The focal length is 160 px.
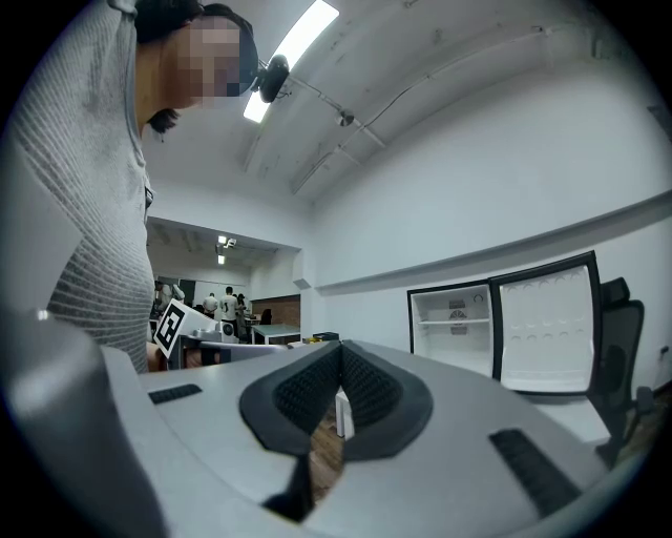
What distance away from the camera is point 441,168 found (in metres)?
1.232

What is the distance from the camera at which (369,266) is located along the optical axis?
1809 millimetres

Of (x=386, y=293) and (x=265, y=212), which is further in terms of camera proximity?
(x=265, y=212)

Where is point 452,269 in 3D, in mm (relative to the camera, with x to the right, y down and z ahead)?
(972, 39, 1207)

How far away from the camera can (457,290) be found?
0.629 metres

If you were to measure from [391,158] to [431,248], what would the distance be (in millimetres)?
1275

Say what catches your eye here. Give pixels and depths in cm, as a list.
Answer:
- fridge (455, 329): 75.3 cm

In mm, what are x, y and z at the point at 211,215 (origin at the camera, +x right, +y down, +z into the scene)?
(-1810, -695, 1842)

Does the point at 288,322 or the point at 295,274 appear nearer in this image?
the point at 295,274

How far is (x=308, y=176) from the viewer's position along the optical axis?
2386 mm

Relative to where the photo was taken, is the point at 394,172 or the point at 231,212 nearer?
the point at 394,172

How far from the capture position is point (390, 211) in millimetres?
1674

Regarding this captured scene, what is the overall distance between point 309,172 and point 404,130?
1.534 meters

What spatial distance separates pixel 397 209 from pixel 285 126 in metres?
1.813

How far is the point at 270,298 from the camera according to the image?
4.520 meters

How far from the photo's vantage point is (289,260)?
148.49 inches

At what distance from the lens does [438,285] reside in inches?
50.69

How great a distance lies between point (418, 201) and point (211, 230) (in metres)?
2.628
